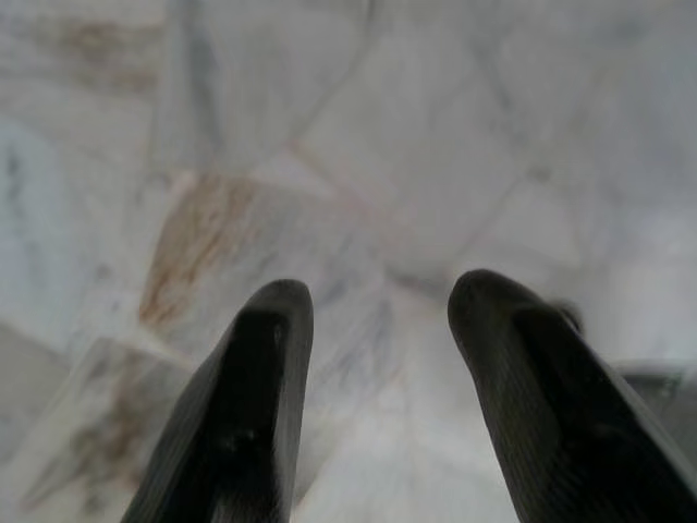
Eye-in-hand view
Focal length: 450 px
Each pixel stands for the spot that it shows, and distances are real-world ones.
what is distance between the spot at pixel <187, 248> and the spot at pixel <168, 185>
=> ~127mm.
Tell me how far into the scene the spot at pixel <168, 185> sits, measured from the camera.
=> ~785mm.
How far into the scene is the spot at pixel <63, 223>, counting from the camera?
=> ~827mm.
How far does the spot at pixel <22, 269> sit from the spot at pixel <112, 303>?
=> ~213mm.
Please report the distance between the lens and the spot at pixel <112, 303>.
=> ~783mm.
Find the distance between the spot at pixel <100, 28> and the spot at pixel <63, 223>.
=> ~382mm.
